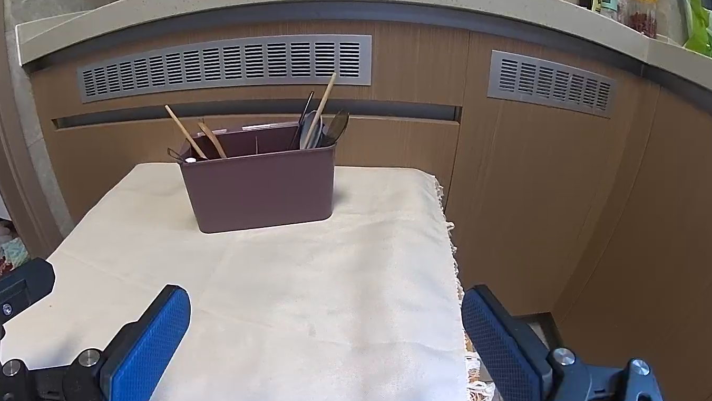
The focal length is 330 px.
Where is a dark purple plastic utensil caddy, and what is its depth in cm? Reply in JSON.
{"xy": [267, 184], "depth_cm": 37.7}
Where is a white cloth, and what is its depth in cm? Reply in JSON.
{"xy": [314, 384], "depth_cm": 22.8}
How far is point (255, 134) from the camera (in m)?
0.420
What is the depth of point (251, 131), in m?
0.417
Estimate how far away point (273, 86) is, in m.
0.498
